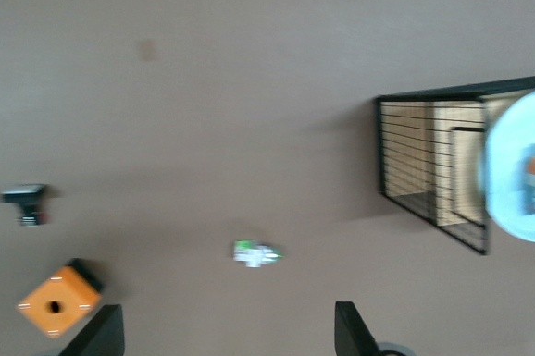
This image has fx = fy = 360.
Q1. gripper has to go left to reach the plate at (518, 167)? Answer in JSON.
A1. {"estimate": false}

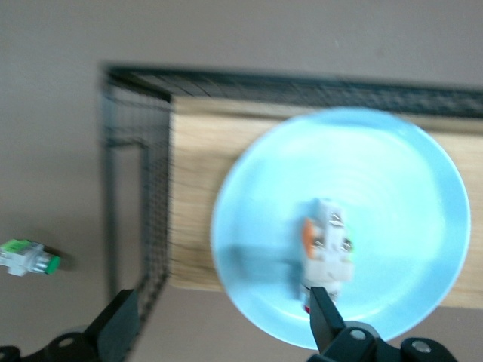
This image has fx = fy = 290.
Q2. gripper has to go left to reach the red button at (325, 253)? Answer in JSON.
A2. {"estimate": false}

